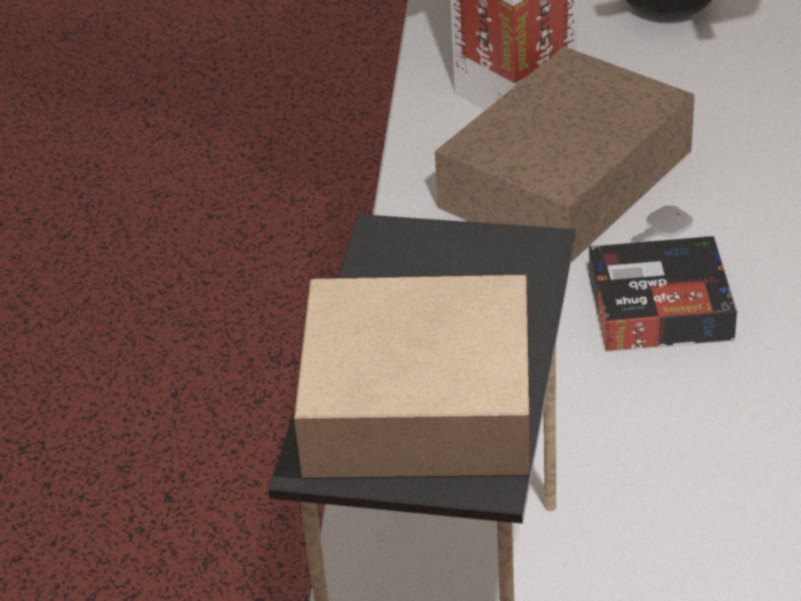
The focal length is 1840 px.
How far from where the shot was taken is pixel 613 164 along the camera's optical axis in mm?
1237

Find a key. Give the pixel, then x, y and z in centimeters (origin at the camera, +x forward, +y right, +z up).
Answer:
(665, 224), at (126.1, 18.2, 5.2)

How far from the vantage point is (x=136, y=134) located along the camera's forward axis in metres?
2.445

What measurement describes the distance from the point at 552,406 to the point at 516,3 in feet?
1.269

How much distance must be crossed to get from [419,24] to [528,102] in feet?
0.693

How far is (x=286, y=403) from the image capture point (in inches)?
80.21

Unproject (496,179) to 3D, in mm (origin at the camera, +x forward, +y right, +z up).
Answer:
(1236, 65, 82)

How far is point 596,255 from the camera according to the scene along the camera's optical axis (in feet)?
3.956

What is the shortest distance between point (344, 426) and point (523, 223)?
18.01 inches

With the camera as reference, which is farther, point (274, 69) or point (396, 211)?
point (274, 69)

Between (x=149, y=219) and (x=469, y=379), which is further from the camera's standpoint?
(x=149, y=219)

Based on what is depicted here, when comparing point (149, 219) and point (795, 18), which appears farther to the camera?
point (149, 219)

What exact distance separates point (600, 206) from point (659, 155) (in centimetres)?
7.4

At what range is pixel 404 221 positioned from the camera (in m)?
0.974

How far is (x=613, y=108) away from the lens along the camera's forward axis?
1.286 m

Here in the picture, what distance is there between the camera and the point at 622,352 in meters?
1.171

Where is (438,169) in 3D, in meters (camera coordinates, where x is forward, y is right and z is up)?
(1.270, 0.026, 0.090)

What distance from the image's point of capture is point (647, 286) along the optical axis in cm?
117.9
